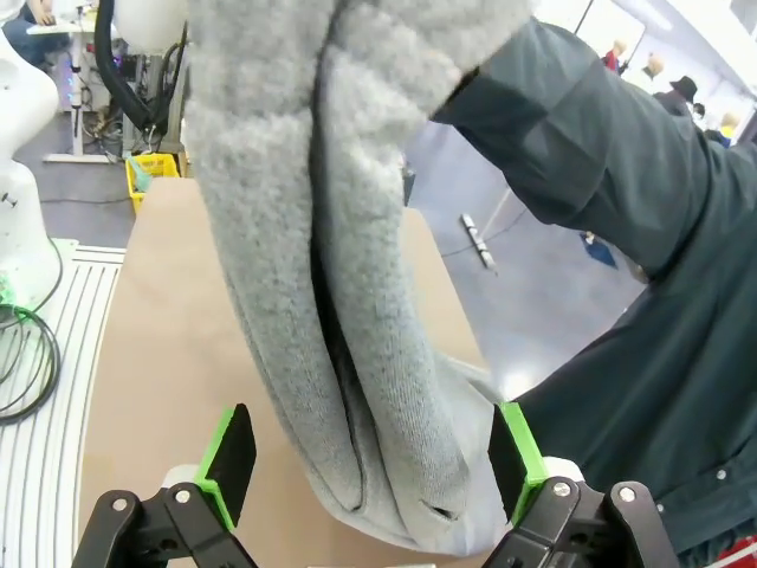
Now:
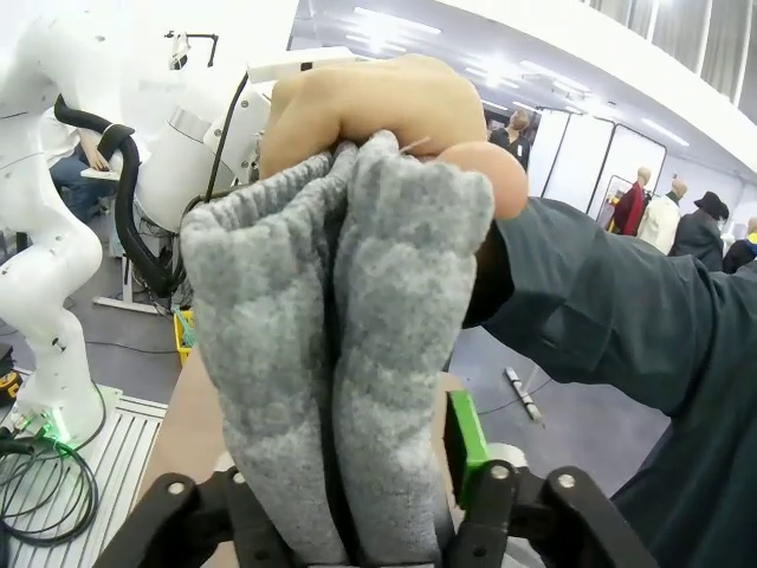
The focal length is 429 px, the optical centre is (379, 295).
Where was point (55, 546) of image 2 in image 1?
[21, 420]
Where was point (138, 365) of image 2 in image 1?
[92, 217]
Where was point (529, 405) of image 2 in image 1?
[483, 252]
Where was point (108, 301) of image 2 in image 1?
[58, 157]
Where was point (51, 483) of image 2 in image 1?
[12, 352]
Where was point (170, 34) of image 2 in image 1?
out of view
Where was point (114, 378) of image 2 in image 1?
[68, 231]
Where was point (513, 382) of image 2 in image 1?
[469, 229]
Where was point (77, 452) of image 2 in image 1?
[36, 313]
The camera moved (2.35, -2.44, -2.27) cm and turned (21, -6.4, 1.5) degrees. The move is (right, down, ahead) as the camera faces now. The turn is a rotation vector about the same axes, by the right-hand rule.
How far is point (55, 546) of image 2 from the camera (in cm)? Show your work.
Same point in image 1: (21, 420)
Lens distortion: too large to triangulate
Depth by eye ~ 45.2 cm
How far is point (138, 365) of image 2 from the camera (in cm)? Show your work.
Same point in image 1: (92, 217)
Lens distortion: too large to triangulate
Depth by eye ~ 197.4 cm
